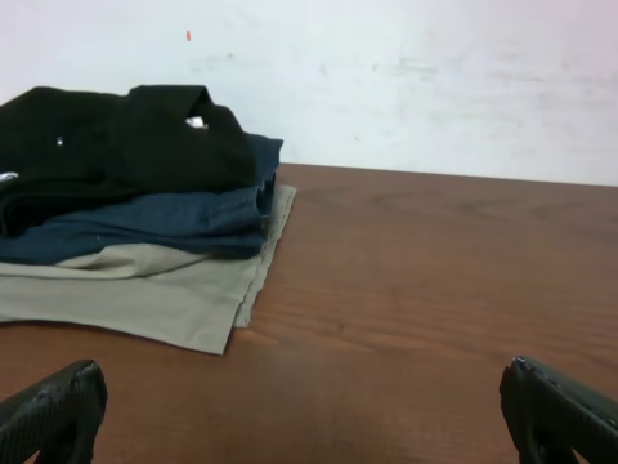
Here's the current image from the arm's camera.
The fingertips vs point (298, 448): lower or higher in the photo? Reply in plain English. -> The fingertips are higher in the photo.
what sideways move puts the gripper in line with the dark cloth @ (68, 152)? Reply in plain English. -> Around 197mm to the left.
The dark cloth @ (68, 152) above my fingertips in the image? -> Yes.
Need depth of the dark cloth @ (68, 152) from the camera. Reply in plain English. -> The dark cloth @ (68, 152) sits about 345mm away.
